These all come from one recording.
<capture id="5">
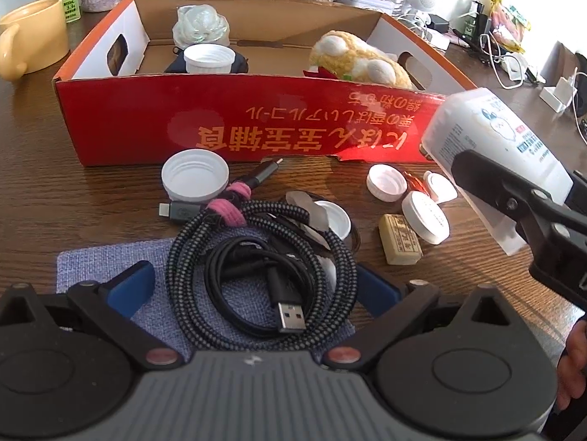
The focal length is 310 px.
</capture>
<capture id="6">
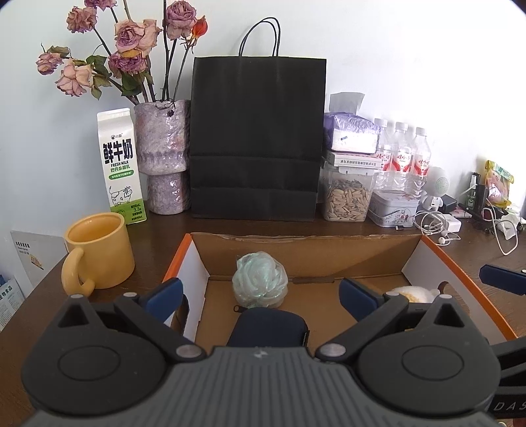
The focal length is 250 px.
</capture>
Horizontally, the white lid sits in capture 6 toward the right.
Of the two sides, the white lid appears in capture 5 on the left.
